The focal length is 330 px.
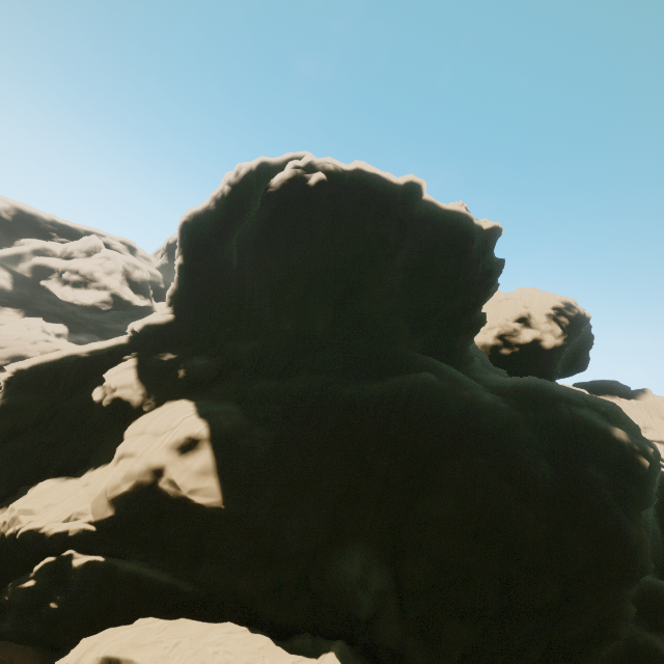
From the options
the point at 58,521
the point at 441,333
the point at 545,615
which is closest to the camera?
the point at 545,615

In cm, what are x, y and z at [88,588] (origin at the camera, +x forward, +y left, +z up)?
(1856, 1360, -1436)

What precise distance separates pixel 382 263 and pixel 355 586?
24.9 metres

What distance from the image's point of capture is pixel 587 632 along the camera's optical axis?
763 inches

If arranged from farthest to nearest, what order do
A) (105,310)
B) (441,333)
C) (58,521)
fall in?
1. (105,310)
2. (441,333)
3. (58,521)

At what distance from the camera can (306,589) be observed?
2055cm

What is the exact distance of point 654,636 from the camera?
2255 cm

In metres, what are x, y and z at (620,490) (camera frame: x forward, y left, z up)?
(20.97, -18.25, -9.99)

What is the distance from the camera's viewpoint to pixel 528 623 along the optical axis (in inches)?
739

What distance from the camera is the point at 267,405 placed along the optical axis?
91.6ft

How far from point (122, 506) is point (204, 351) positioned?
14.3 metres

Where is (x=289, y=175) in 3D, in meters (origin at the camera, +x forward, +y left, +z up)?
(28.94, 3.66, 13.61)

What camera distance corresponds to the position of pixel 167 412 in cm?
2512

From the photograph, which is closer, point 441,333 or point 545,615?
point 545,615

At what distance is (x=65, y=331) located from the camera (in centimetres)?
6781

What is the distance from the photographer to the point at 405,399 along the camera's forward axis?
27.8 m

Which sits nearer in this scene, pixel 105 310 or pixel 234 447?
pixel 234 447

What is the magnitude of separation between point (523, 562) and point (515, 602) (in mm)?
2096

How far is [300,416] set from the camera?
2755 centimetres

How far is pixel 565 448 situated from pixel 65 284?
98.0 meters

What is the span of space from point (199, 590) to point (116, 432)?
13.5 m

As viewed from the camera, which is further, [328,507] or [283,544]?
[328,507]

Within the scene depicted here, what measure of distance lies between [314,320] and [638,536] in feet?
89.3
